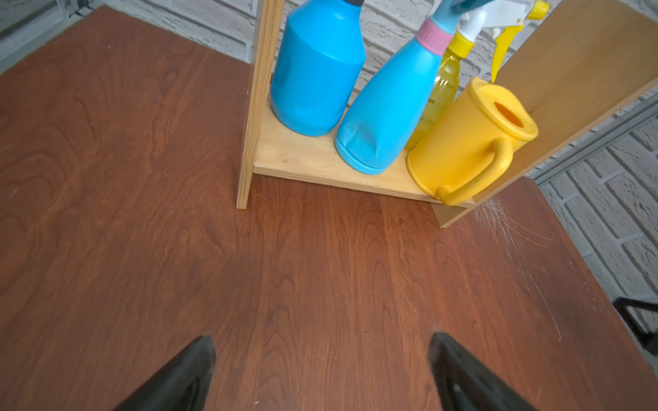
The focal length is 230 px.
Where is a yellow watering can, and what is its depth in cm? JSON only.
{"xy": [458, 160], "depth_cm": 28.5}
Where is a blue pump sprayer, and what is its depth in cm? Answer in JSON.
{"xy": [382, 116], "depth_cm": 24.6}
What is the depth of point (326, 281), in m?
0.292
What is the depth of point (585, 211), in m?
0.623
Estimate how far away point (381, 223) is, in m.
0.378
